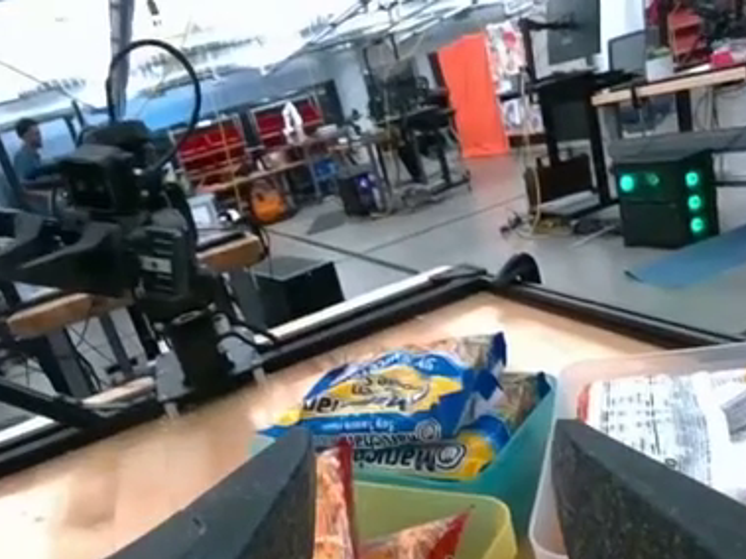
The blue-and-yellow packet near (394, 400) has a depth from the camera of 37.9 centimetres.
